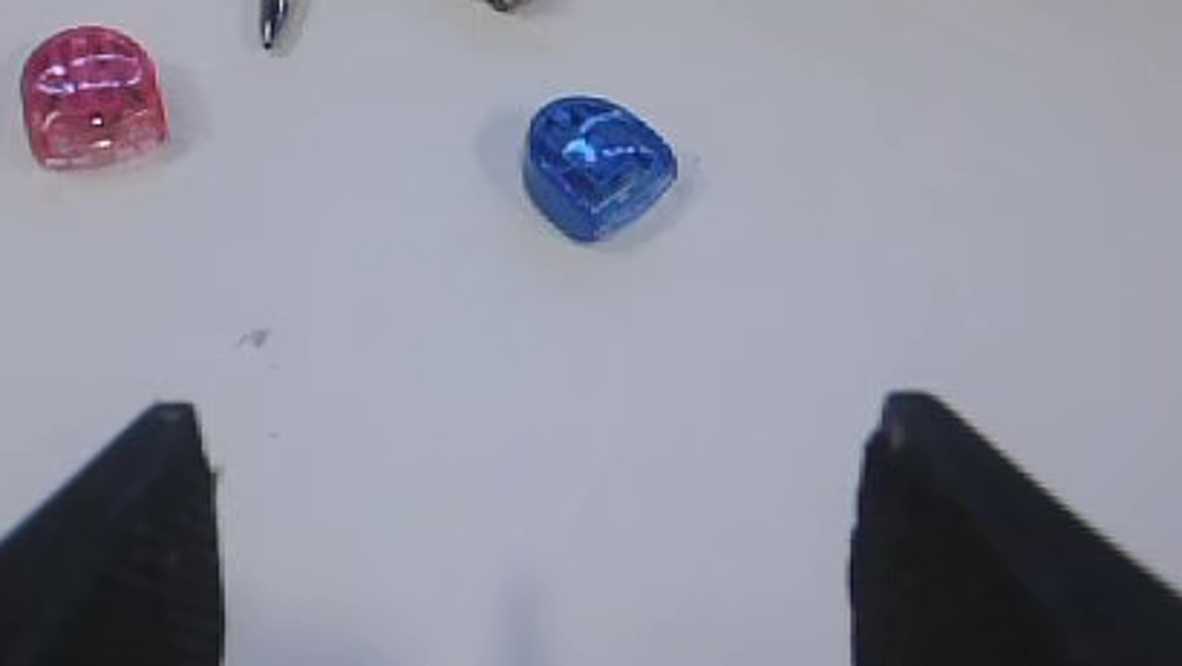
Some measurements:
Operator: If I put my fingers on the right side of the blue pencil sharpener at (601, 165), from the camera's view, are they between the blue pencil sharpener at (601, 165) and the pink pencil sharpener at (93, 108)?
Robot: no
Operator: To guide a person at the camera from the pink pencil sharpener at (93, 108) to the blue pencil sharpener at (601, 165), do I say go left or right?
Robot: right
